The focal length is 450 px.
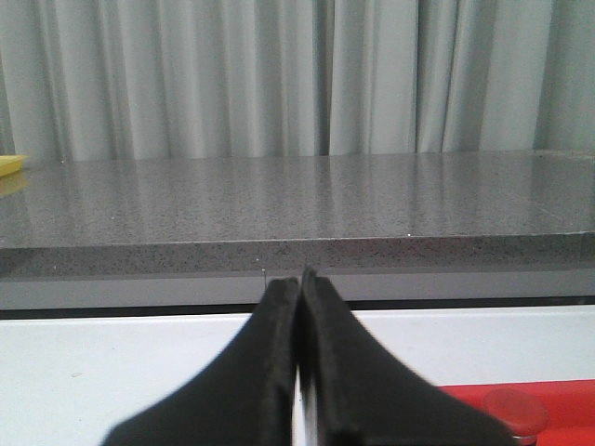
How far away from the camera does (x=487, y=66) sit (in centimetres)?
102.5

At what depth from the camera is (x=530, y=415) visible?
0.28 m

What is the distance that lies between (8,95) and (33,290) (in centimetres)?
67.2

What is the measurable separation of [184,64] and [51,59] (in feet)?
1.01

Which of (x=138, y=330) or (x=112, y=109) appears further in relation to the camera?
(x=112, y=109)

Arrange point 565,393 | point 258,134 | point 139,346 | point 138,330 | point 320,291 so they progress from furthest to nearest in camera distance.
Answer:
point 258,134 > point 138,330 > point 139,346 > point 565,393 > point 320,291

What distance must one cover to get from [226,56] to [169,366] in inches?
30.14

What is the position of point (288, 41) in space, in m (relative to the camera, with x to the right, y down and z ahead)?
(-0.021, -0.360, 1.022)

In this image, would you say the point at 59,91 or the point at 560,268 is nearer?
the point at 560,268

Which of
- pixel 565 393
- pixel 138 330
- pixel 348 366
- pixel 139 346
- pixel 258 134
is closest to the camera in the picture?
pixel 348 366

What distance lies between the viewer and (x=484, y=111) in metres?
1.05

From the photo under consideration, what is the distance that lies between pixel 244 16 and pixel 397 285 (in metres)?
0.71

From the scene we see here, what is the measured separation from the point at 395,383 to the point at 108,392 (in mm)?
442

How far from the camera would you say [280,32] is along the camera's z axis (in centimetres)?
102.0

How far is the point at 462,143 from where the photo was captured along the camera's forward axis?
1.08 meters

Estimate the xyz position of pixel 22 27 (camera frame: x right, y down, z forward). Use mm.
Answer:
(-609, -387, 1016)

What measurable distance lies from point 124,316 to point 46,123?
0.71 meters

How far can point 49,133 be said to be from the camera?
1.10 metres

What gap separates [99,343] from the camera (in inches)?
20.38

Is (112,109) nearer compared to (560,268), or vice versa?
(560,268)

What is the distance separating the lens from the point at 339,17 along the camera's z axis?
973 millimetres

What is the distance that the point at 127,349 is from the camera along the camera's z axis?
0.50m

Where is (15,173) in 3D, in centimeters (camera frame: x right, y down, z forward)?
(-62.0, -6.4, 100.8)
